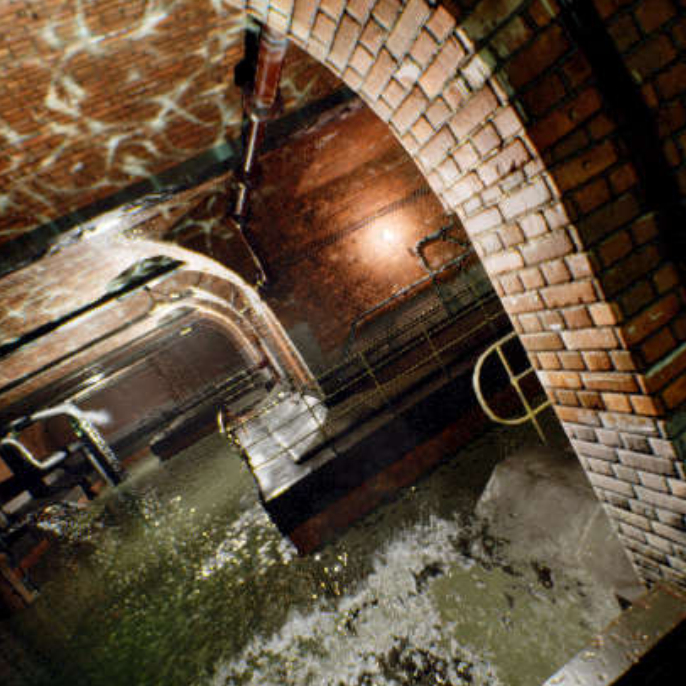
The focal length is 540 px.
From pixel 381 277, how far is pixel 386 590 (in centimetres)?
644

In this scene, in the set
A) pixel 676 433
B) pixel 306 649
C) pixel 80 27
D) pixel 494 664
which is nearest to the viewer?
pixel 676 433

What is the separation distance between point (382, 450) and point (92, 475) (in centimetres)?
3228

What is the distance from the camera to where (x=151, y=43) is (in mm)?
4660

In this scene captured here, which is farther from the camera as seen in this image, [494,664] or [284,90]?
[284,90]

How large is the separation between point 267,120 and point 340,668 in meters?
11.1

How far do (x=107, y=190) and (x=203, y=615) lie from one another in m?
18.0

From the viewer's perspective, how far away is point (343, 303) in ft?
38.7

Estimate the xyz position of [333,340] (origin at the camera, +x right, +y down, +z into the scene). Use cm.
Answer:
(-13, 0, 1172)

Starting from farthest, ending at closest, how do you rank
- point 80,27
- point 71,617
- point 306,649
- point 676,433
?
point 71,617 > point 306,649 > point 80,27 > point 676,433

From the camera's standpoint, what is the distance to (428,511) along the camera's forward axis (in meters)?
9.70

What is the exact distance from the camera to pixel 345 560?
932 centimetres

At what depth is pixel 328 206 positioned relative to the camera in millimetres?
11808

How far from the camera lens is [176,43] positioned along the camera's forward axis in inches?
190

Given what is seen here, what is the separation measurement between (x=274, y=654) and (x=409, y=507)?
25.0 feet

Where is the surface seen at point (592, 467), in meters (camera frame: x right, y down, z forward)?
(1.17, 0.58, 2.37)

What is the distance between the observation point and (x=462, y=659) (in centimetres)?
365

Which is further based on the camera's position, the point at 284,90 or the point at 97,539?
the point at 97,539

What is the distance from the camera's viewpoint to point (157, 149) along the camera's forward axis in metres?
5.98

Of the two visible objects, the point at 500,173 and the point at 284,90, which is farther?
the point at 284,90

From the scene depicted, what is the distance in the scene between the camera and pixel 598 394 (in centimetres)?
204

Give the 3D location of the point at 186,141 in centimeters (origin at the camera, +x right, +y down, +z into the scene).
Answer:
(-158, -207, 611)

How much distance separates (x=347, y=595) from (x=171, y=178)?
7202 millimetres
